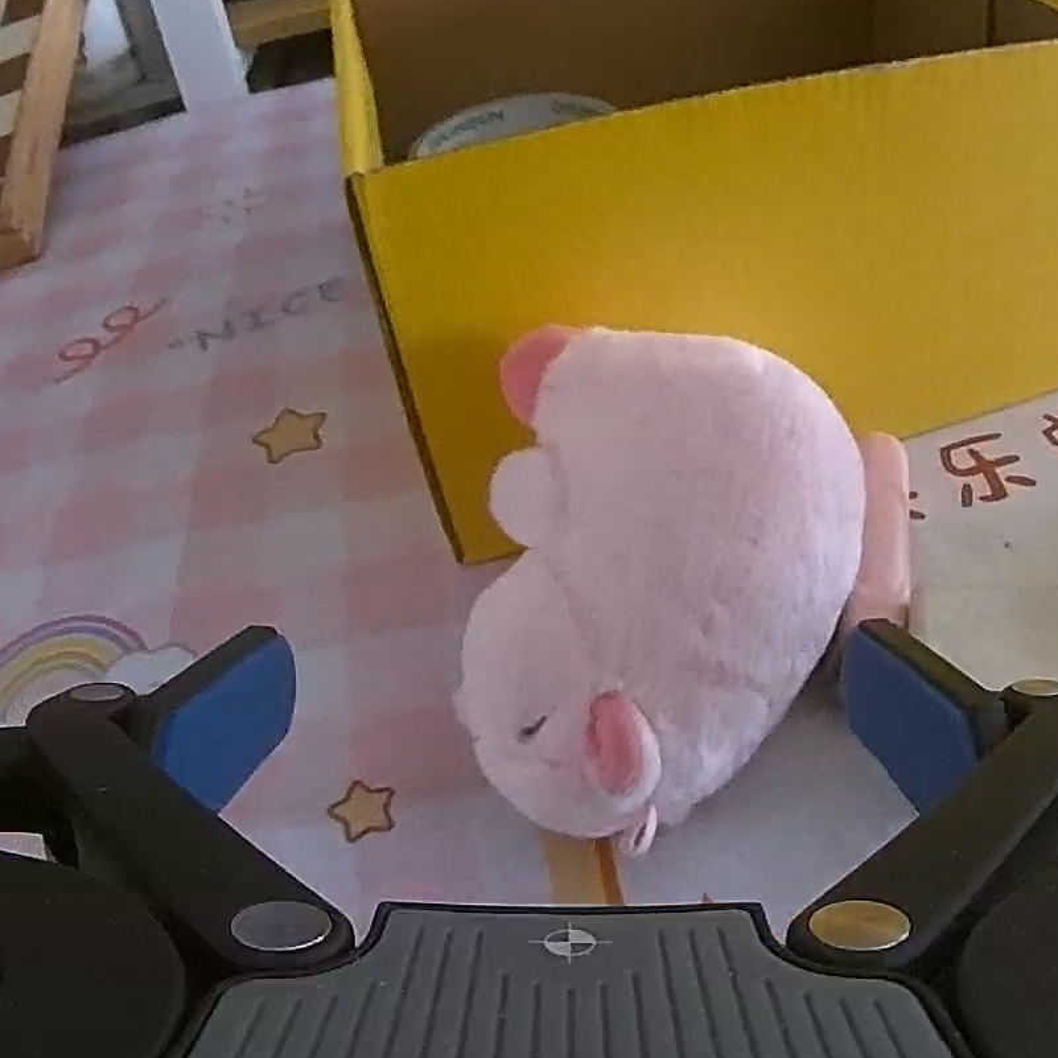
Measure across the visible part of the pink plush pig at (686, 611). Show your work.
Actual size: about 10.4 cm
Endpoints: (653, 843), (726, 337)
Apparent size = sqrt((726 - 653)^2 + (843 - 337)^2) = 511 px
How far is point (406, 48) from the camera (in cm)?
37.9
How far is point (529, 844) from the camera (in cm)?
20.1
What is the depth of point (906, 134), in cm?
21.2
